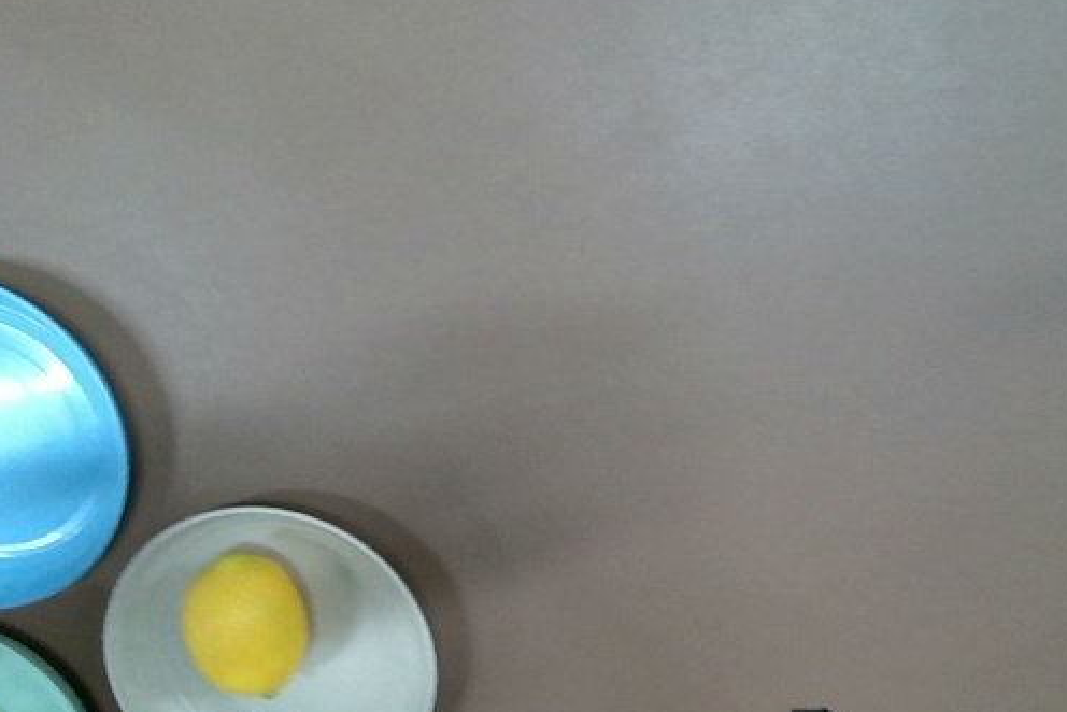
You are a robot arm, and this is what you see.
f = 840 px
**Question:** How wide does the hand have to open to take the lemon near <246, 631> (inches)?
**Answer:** About 2.6 in.

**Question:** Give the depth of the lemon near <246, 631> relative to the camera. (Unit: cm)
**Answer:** 45.0 cm from the camera.

